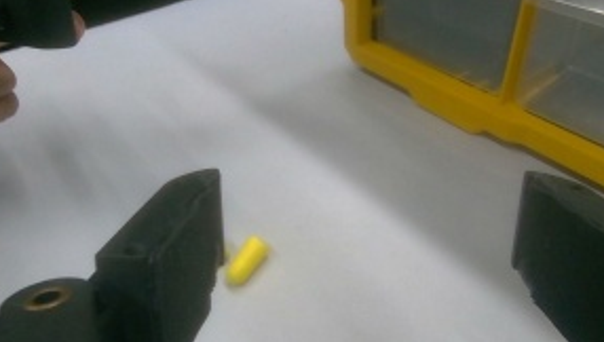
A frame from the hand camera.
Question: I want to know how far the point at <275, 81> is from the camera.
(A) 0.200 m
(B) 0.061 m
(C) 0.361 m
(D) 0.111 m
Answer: C

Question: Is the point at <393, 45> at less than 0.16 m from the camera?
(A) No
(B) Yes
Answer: A

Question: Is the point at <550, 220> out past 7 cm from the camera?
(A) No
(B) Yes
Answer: B

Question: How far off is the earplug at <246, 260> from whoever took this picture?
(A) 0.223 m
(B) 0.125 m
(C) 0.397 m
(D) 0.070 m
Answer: A

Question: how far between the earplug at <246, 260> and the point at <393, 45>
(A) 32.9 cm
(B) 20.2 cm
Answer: B

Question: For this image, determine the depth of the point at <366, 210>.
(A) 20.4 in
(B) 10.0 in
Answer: B

